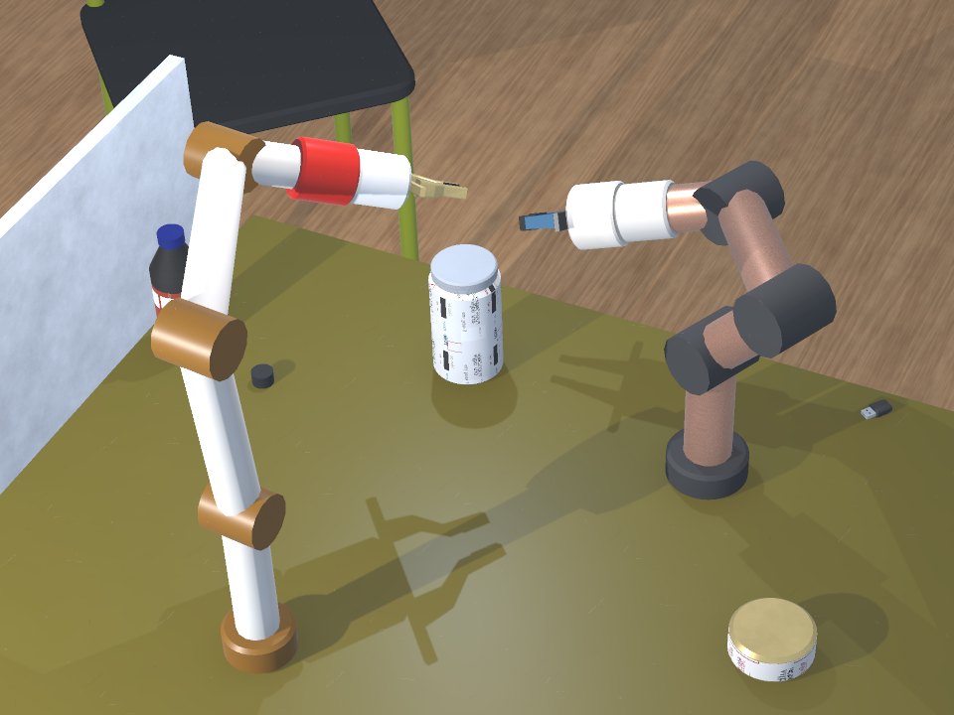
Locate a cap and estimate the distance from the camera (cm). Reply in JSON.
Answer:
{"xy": [262, 375], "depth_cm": 248.2}

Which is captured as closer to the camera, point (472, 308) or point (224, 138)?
point (224, 138)

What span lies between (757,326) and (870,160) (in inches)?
73.32

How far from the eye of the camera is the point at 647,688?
84.42 inches

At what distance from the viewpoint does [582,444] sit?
240.4 cm

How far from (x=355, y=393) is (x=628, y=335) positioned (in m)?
0.321

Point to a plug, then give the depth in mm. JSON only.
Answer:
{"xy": [876, 409], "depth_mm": 2417}

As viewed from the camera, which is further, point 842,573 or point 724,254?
point 724,254

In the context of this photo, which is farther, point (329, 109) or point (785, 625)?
point (329, 109)

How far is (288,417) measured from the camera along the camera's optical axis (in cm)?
245.2

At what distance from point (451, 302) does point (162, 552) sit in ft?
1.339

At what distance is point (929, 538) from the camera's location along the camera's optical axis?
7.488 ft

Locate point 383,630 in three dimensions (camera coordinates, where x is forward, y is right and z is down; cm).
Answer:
(221.2, -9.3, 27.1)

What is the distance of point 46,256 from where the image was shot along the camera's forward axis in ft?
8.124

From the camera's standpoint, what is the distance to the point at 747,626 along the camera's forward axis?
2154 millimetres

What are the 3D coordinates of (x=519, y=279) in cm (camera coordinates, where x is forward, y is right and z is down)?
(367.3, 7.0, -12.9)

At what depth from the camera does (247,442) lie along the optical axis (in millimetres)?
2002

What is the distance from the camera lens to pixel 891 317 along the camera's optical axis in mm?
3571

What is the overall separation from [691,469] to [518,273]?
1.397 m
